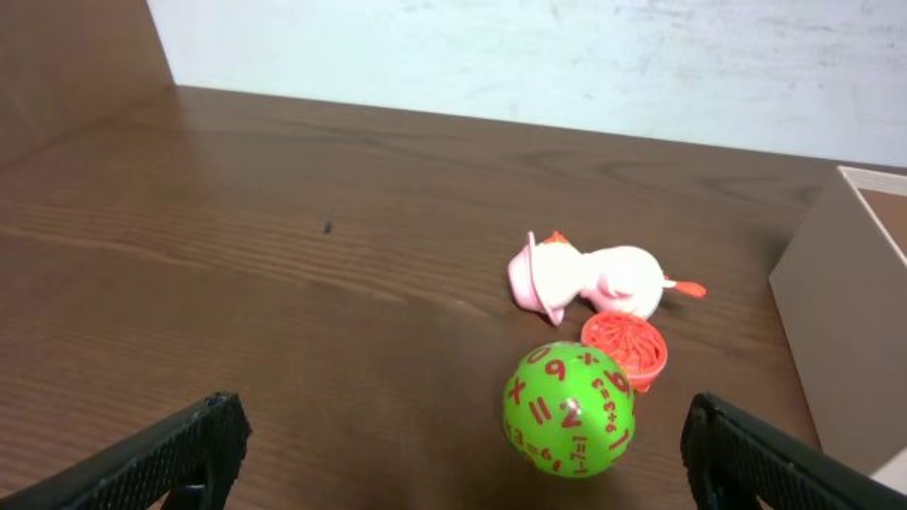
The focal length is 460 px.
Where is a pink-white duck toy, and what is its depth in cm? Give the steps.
Location: (612, 275)
Edge pixels: (509, 279), (666, 279)
Size in the image = 666 - 509 = 157 px
Physical size ≈ 10.5 cm
Distance = focal length · physical size / size in the image = 460 · 10.5 / 157 = 30.8 cm
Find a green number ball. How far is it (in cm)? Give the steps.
Location: (569, 391)
Edge pixels: (569, 343), (569, 476)
Size in the image = 476 - 343 = 133 px
Physical size ≈ 6.1 cm
Distance = focal length · physical size / size in the image = 460 · 6.1 / 133 = 21.1 cm
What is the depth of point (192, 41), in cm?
62.4
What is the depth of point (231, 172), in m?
0.478
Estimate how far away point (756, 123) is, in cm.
54.7
